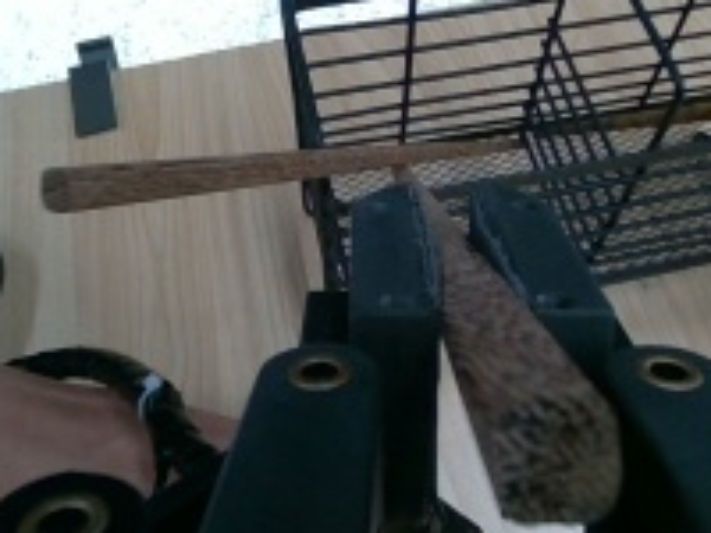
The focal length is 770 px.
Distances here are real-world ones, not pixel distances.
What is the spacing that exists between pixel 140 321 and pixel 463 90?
7.43 inches

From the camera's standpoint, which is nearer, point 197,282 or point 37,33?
point 197,282

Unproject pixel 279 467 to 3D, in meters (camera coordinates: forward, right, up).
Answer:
(0.063, -0.006, -0.016)

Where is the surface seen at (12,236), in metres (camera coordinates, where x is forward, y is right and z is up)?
(0.357, -0.157, 0.014)

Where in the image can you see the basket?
(620,47)

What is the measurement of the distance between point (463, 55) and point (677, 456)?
0.354m

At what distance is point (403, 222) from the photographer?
0.323 feet

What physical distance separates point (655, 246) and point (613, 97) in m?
0.086

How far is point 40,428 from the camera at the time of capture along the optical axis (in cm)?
23.5

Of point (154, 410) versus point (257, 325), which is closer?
point (154, 410)

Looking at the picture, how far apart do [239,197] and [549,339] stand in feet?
0.976

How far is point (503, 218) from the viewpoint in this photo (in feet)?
0.330

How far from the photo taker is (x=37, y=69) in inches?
48.03

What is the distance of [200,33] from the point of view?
1.242 metres

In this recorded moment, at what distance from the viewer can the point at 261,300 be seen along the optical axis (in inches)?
13.37

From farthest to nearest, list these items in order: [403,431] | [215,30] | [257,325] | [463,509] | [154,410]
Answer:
[215,30], [257,325], [463,509], [154,410], [403,431]

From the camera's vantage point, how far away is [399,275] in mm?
87

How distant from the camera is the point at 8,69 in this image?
4.008 ft
